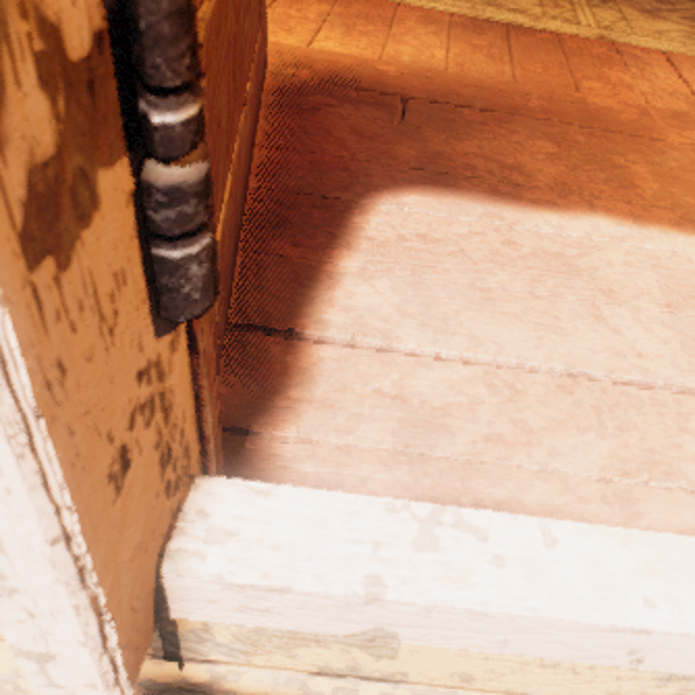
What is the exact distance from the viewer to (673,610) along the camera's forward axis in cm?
70

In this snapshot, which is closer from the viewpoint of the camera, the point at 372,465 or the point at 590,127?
the point at 372,465

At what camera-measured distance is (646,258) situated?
1457mm

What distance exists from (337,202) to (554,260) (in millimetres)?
511

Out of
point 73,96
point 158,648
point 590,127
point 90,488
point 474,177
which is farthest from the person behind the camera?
point 590,127

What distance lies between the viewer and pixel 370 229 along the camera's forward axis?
4.79 feet

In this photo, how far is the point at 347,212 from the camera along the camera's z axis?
151cm

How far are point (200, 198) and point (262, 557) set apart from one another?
1.28ft

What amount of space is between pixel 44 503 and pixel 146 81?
30 cm

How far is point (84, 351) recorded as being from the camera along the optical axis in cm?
50

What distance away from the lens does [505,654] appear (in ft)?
2.61

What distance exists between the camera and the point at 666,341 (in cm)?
123

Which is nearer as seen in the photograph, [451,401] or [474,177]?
[451,401]

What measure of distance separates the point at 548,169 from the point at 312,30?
1.20 m

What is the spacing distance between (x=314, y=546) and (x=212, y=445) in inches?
7.3

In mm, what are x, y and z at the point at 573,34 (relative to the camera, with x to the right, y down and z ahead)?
(986, -1354, 2757)

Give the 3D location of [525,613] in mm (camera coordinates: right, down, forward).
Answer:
(200, 293, 711)

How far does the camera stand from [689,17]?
3237mm

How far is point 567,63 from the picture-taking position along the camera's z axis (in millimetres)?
2533

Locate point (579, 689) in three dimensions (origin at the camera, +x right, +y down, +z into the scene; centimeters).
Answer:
(30, 44, 82)

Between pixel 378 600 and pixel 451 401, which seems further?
pixel 451 401

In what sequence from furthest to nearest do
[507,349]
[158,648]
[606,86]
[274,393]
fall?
[606,86] → [507,349] → [274,393] → [158,648]

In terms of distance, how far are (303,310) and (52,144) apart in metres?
0.81
